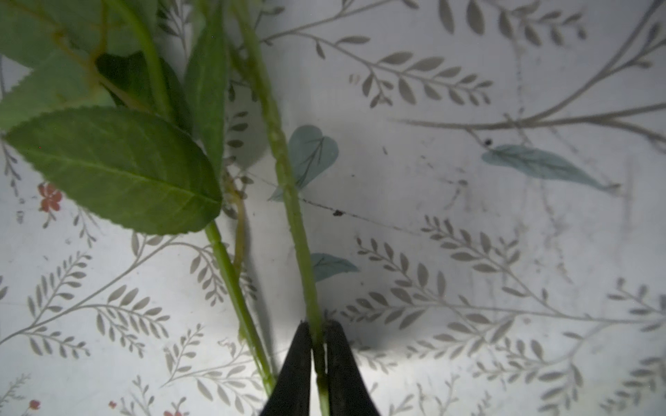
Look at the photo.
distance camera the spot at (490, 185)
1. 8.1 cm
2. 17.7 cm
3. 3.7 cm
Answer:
1.
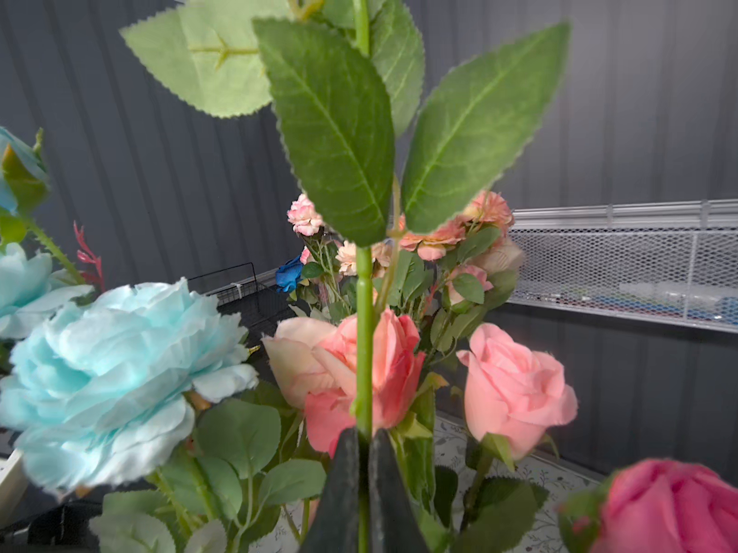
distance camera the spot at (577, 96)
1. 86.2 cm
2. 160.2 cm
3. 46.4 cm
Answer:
3.
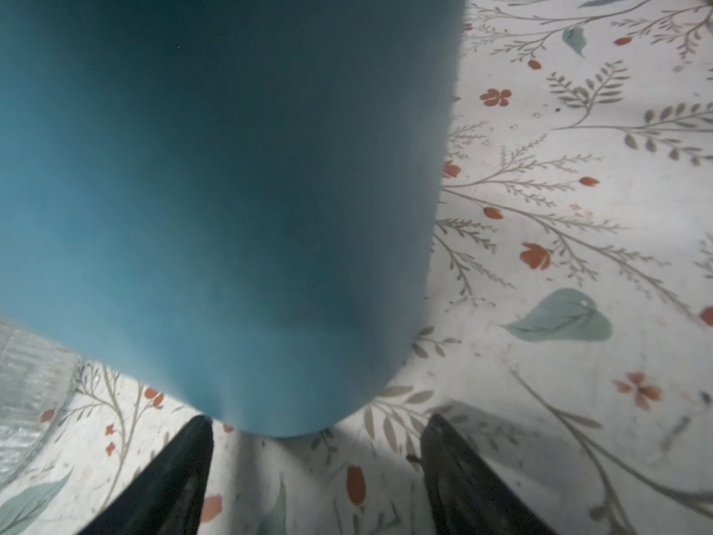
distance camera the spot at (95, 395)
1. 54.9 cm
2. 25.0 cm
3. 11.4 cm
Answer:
3.
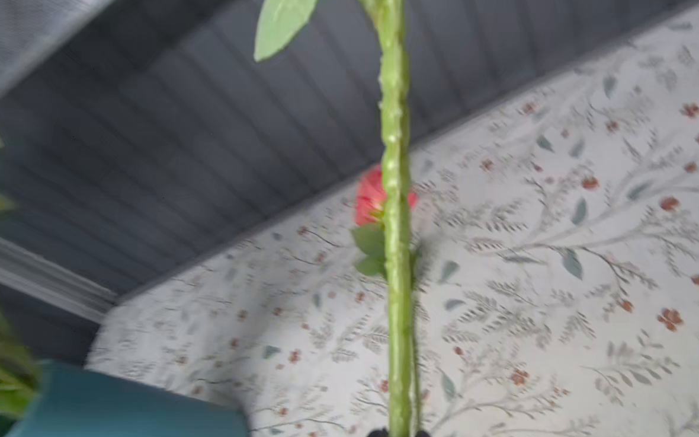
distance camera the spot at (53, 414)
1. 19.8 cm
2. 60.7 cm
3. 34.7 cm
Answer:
3.
